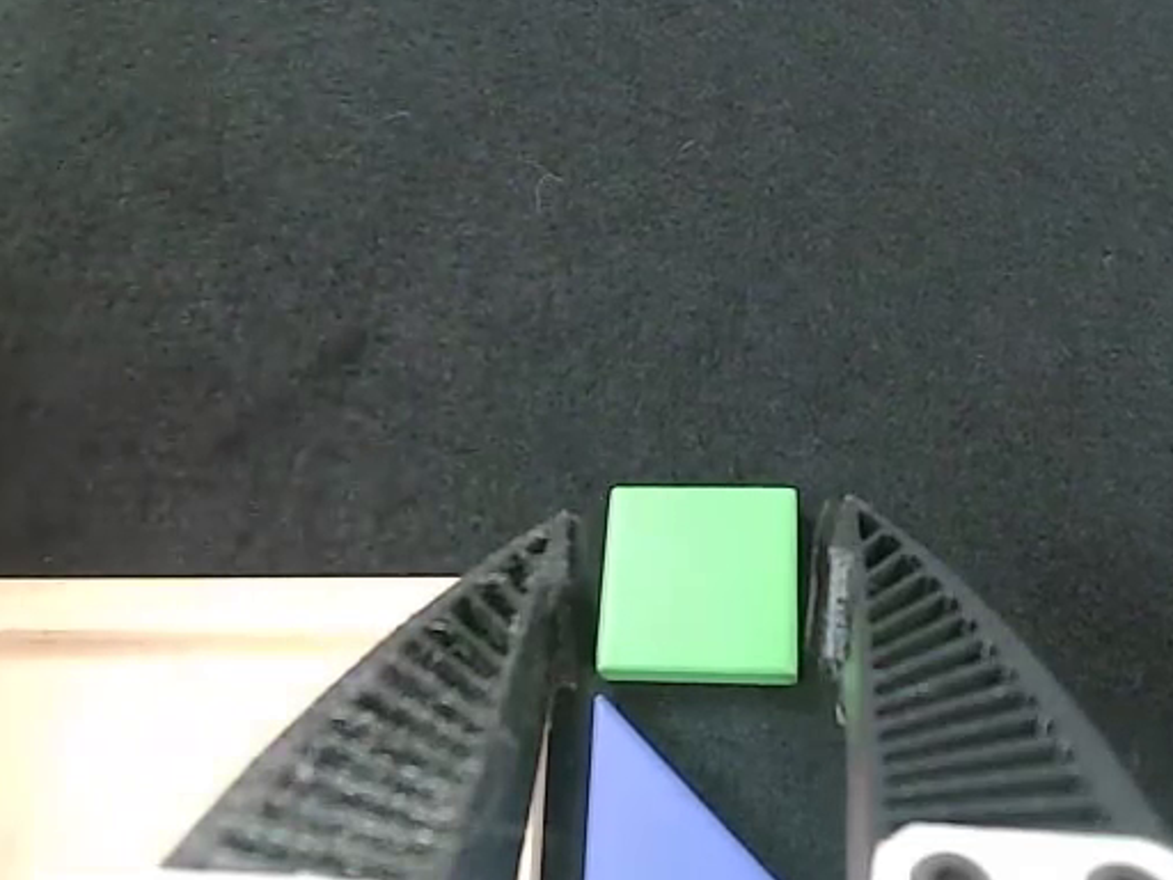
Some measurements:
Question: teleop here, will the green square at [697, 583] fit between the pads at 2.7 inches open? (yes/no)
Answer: yes

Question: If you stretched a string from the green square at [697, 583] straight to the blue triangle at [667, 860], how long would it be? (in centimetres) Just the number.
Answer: 4.6

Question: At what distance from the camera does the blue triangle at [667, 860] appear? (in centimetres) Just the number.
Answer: 17.1

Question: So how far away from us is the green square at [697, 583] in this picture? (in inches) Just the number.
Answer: 7.3

